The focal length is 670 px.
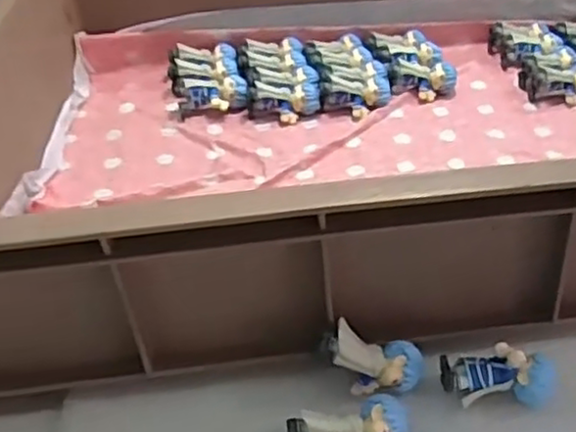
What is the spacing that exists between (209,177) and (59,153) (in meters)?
0.125

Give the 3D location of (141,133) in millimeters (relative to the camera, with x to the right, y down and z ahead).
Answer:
(-122, -71, 600)

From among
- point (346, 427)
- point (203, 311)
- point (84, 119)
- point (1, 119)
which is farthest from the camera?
point (84, 119)

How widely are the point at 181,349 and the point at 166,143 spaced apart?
23.2 cm

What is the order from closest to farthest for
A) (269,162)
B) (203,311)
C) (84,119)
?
(203,311), (269,162), (84,119)

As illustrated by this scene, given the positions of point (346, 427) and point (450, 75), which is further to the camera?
point (450, 75)

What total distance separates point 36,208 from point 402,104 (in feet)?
1.014

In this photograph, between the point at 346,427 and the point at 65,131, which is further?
the point at 65,131

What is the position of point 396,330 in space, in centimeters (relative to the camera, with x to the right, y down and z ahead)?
(7.0, 7.3, 42.6)

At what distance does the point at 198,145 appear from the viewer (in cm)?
58.2

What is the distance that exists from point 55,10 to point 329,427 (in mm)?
455

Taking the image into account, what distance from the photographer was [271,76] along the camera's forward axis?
616 millimetres

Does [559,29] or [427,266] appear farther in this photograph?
[559,29]

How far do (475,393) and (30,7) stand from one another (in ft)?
1.480

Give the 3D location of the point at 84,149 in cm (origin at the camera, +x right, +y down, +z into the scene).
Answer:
(-16.4, -5.5, 58.6)

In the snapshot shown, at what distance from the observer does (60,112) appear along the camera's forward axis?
598 mm

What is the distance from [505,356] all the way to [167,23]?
45.9cm

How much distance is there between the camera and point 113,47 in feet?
2.173

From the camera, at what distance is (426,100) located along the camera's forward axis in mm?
604

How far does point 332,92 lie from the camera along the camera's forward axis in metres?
0.594

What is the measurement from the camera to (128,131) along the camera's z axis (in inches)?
23.69

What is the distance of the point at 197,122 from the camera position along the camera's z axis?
60.7 centimetres

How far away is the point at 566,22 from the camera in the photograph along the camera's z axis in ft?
2.120
